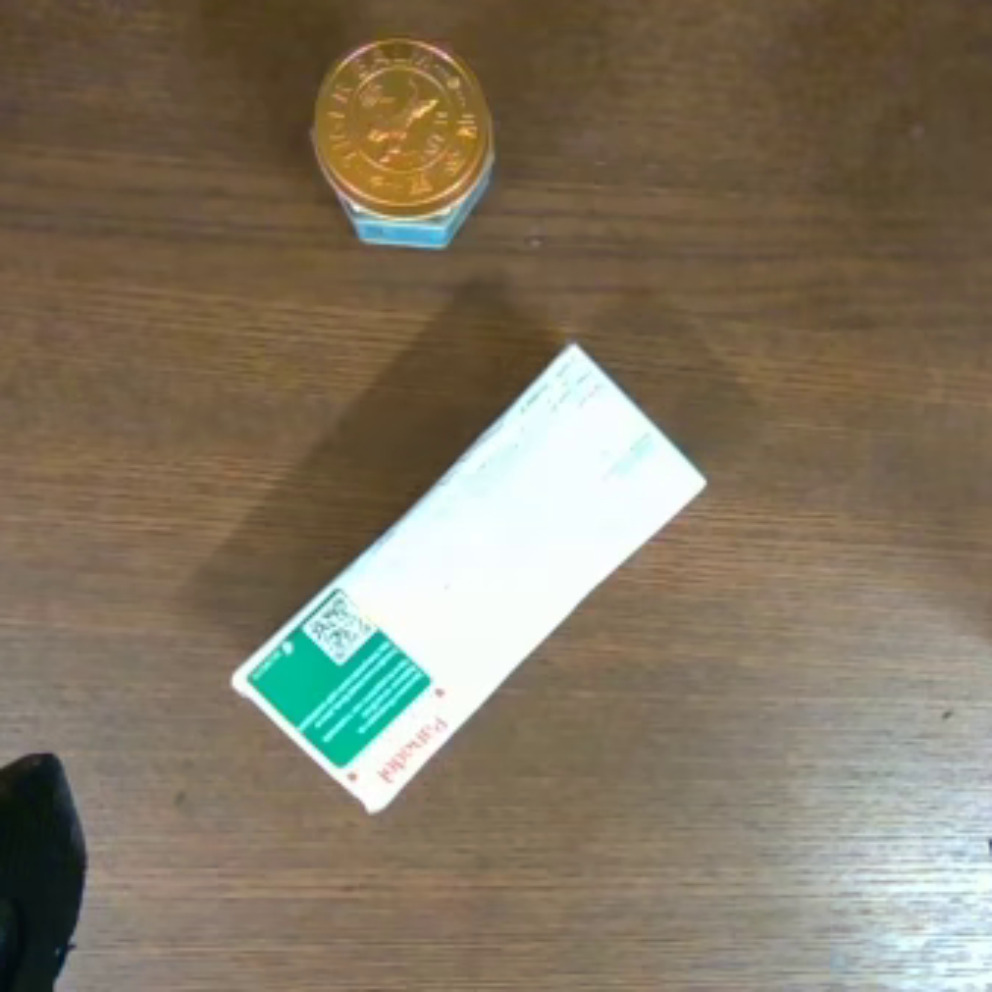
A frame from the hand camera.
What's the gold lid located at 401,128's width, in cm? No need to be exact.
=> 4 cm
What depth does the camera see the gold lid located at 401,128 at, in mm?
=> 214 mm
